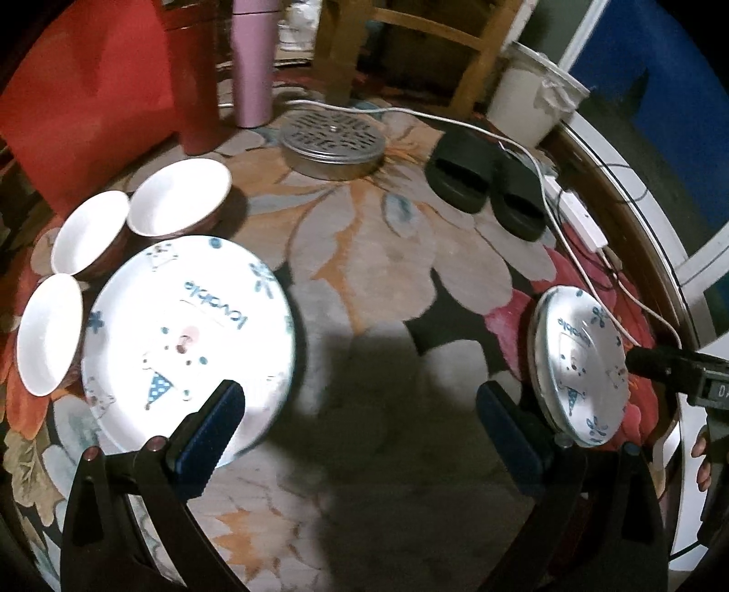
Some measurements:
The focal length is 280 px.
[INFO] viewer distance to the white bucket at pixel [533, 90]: 40.7 cm
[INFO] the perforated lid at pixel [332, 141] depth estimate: 30.1 cm
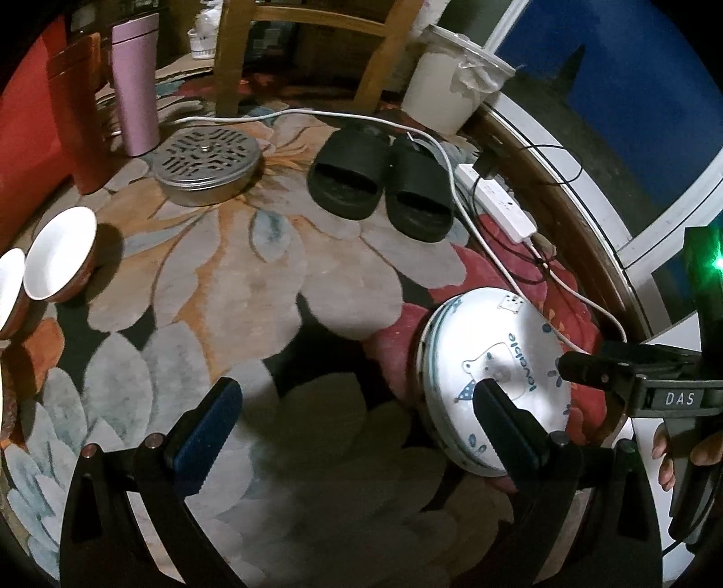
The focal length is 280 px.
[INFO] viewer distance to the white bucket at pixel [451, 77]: 42.6 cm
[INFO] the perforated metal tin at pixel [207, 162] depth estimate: 25.6 cm
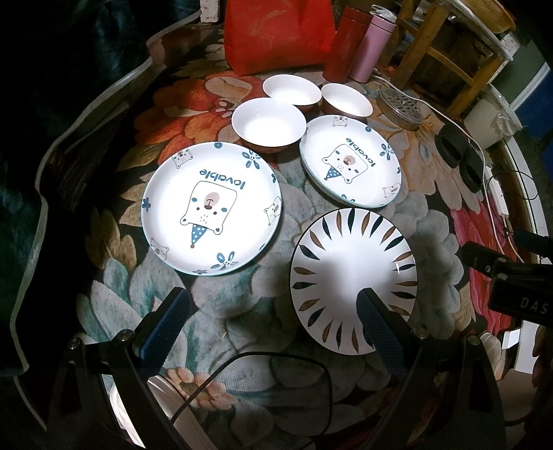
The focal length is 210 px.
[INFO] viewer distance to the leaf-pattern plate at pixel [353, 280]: 28.0 cm
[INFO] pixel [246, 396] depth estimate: 21.2 cm
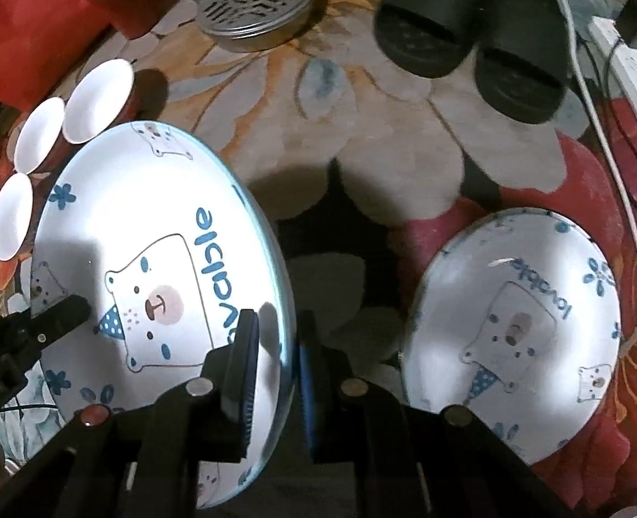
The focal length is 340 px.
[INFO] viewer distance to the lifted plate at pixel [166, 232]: 15.0 cm
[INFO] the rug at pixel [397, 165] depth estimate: 27.2 cm
